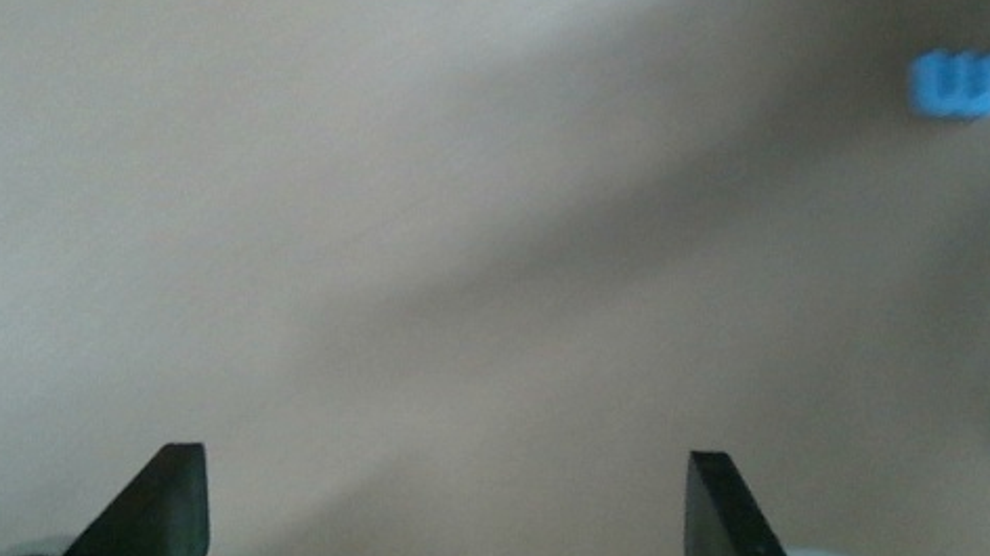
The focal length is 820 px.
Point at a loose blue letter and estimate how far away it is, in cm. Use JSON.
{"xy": [959, 82], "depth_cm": 31.9}
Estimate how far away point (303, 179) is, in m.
0.263
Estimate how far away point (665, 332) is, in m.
0.294
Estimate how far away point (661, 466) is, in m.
0.293
